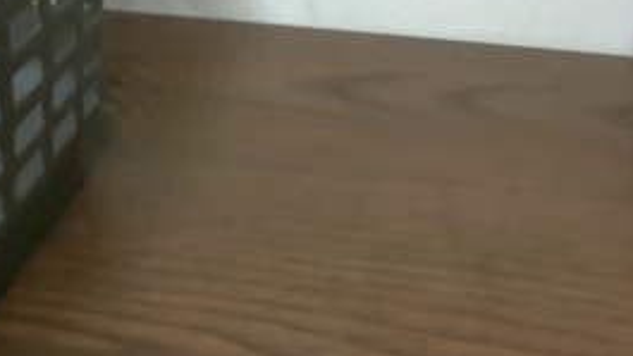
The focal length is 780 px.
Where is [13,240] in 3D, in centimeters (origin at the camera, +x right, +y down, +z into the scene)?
(-13.1, 2.7, 35.3)

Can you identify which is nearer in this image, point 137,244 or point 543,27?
point 137,244

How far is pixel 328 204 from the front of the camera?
1.374ft

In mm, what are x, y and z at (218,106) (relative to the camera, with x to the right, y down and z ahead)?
(-61, -46, 503)

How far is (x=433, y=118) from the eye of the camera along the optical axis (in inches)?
19.75

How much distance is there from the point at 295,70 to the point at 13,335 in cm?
28.0

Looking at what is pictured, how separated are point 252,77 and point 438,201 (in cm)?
17.8

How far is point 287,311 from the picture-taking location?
0.350m

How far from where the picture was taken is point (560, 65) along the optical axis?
1.898 ft

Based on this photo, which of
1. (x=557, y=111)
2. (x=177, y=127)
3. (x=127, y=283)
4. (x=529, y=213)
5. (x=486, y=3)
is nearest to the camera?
(x=127, y=283)

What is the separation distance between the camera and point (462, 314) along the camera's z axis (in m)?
0.350

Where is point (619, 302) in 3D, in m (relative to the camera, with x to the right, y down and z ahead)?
(0.144, 0.059, 0.358)

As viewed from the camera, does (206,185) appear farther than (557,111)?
No

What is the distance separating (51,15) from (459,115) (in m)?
0.268

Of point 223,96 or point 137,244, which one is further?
point 223,96

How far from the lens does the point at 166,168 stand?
0.443 metres

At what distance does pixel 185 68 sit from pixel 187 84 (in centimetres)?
2.5

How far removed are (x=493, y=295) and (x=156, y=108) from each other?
0.813 ft

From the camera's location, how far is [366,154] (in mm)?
462

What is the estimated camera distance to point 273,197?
421 millimetres

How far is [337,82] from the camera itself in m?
0.539

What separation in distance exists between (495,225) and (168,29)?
12.40 inches

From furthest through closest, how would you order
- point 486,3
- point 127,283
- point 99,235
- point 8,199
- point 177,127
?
point 486,3, point 177,127, point 99,235, point 127,283, point 8,199
